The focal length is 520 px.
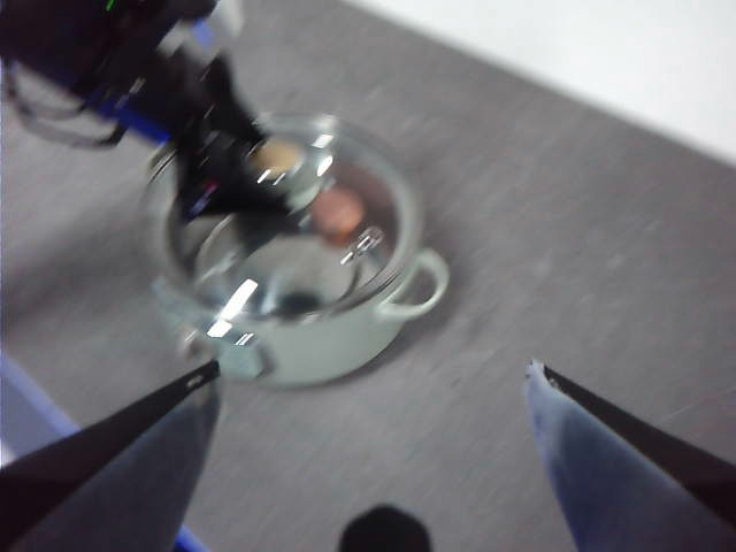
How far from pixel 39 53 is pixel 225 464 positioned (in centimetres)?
33.8

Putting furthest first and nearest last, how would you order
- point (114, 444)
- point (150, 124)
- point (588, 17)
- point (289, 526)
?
point (588, 17) → point (289, 526) → point (150, 124) → point (114, 444)

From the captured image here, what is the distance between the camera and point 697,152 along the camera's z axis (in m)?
0.723

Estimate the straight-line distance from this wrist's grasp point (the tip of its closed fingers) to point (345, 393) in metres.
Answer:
0.374

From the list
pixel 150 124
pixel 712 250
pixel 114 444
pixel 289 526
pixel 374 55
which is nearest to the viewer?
pixel 114 444

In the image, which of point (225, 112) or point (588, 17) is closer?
point (225, 112)

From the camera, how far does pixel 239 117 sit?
39.5 cm

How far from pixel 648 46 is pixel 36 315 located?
0.790 meters

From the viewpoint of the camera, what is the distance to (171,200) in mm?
462

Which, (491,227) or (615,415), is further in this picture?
(491,227)

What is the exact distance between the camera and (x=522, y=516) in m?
0.441

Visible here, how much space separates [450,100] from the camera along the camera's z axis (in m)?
0.766

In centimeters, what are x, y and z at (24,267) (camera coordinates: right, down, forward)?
(-37.7, -0.7, 55.7)

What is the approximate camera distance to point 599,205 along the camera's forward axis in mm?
657

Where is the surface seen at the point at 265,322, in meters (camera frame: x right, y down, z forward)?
(-0.083, 0.036, 0.383)

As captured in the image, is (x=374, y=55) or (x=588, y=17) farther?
(x=374, y=55)

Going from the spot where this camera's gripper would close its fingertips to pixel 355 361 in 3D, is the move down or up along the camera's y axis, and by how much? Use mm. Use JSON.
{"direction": "down", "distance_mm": 53}

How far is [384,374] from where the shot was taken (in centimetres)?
51.1

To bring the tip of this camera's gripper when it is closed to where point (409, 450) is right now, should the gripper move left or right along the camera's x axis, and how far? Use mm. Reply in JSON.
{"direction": "right", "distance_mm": 30}

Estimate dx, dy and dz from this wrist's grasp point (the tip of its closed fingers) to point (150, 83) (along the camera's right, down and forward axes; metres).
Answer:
(-0.153, -0.155, 0.219)

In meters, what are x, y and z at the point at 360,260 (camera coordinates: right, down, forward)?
(-0.017, -0.014, 0.526)

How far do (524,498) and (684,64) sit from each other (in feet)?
1.895

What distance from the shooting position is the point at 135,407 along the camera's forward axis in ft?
0.327

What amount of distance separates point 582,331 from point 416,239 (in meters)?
0.235

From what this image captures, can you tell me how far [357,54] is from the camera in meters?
0.824

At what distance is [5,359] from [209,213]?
10.47 inches

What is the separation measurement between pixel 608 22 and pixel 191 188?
0.596m
